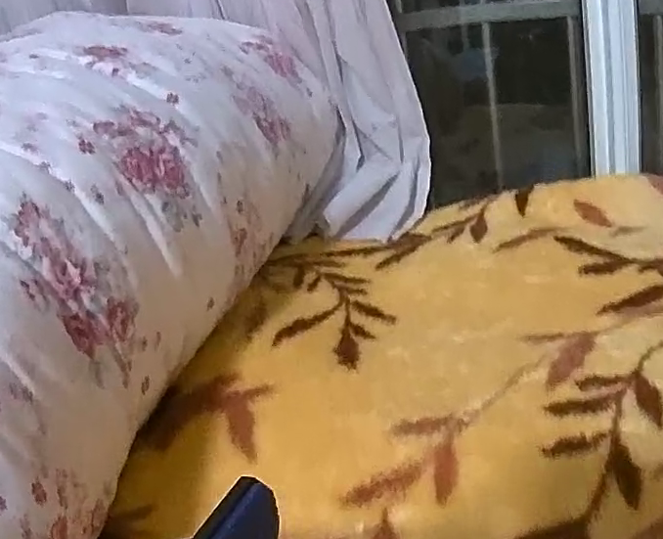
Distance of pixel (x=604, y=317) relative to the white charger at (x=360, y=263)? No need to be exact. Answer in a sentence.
I can't spot any white charger.
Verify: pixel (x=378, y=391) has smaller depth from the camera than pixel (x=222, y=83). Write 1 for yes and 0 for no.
1
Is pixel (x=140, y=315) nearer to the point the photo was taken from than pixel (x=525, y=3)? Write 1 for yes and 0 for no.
1
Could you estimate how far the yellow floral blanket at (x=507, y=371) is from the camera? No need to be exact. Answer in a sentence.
The yellow floral blanket at (x=507, y=371) is at a depth of 39 cm.
